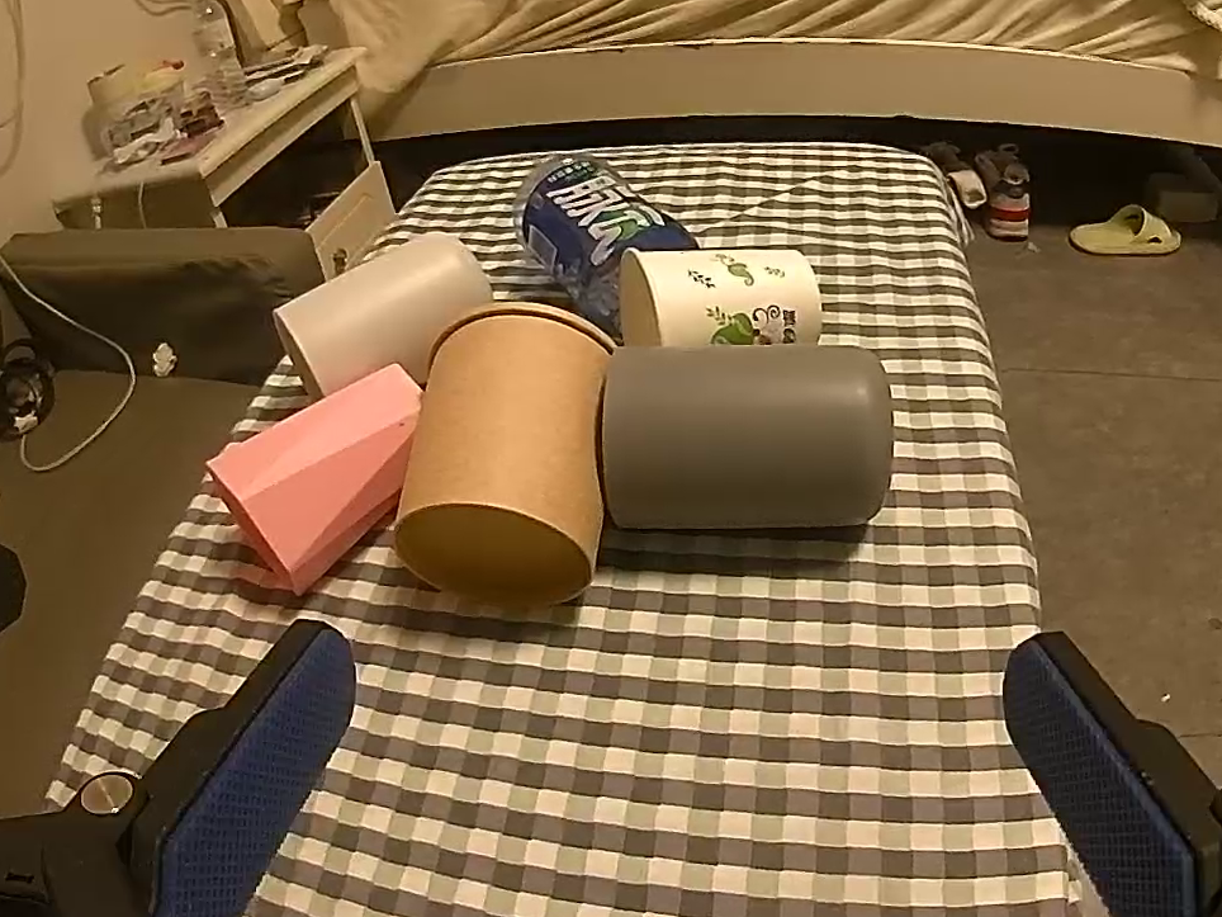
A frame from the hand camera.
After a top-bottom mirror of this image, would the plain white paper cup at [383, 311] sit in the left or right half?
left
To crop away whatever lies beyond the dark grey cup at [707, 436], on the side opposite the plain white paper cup at [383, 311], which edge of the image would you trim, left or right?
right
